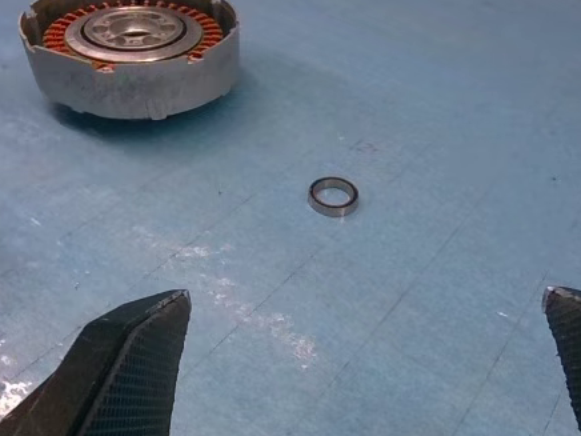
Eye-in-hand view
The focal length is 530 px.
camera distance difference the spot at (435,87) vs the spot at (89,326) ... 8.4 inches
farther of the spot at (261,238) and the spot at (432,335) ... the spot at (261,238)
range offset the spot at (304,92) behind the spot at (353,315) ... 3.9 inches
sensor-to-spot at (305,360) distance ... 6.5 inches
